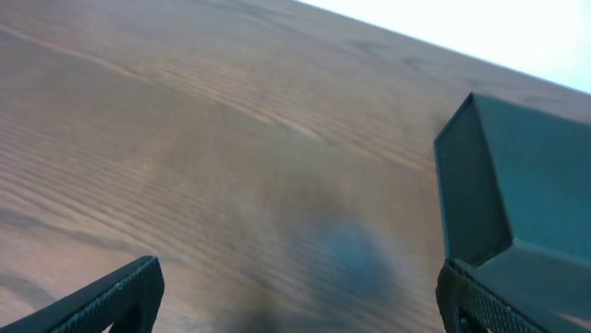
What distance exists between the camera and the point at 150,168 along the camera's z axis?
285mm

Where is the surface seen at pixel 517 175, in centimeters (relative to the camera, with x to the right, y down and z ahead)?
(18.3, 0.6, 24.8)

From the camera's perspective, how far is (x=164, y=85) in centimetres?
36.0

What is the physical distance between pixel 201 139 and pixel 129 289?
255 mm

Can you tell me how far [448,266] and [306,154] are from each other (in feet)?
0.82

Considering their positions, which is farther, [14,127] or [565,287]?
[14,127]

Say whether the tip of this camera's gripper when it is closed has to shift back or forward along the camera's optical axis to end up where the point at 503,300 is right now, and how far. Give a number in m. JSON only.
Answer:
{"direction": "back", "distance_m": 0.028}

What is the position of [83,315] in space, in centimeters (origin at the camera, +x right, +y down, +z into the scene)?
(-4.5, 3.1, 6.3)

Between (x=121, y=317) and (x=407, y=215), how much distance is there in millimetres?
277

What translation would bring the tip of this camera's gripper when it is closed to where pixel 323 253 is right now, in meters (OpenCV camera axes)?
(0.024, 0.042, 0.169)

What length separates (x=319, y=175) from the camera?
1.041ft

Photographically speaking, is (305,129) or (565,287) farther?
(305,129)

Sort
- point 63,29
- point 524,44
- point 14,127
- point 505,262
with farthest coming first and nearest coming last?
point 524,44 → point 63,29 → point 14,127 → point 505,262

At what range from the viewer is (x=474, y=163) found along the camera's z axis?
0.915ft

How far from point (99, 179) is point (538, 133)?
41.8cm

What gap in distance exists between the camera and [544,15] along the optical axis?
1.629ft

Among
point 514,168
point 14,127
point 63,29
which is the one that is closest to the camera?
point 514,168

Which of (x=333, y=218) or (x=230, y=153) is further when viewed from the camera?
(x=230, y=153)

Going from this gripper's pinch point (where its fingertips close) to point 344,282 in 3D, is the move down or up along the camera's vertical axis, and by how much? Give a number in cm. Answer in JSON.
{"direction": "down", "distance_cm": 6.2}

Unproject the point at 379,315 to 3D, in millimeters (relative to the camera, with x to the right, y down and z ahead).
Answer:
(66, 118, 240)

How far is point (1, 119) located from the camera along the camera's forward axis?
0.29 metres

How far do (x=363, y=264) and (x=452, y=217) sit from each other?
10.3 centimetres

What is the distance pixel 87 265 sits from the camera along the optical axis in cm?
22.3

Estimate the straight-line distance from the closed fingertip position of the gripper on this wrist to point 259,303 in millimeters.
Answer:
154

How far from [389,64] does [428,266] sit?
336 millimetres

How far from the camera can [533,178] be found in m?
0.25

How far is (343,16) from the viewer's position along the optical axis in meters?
0.57
